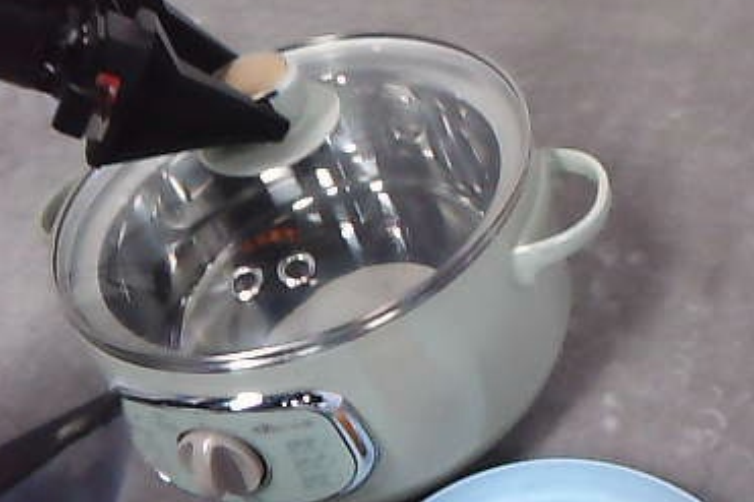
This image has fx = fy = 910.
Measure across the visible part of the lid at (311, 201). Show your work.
True span ~ 22.7 cm
Opposite edges: (90, 340), (507, 79)
Span in pixels = sqrt((507 - 90)**2 + (340 - 79)**2) = 492 px
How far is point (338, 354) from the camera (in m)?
0.366
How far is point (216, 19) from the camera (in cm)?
89.1
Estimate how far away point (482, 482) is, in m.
0.428
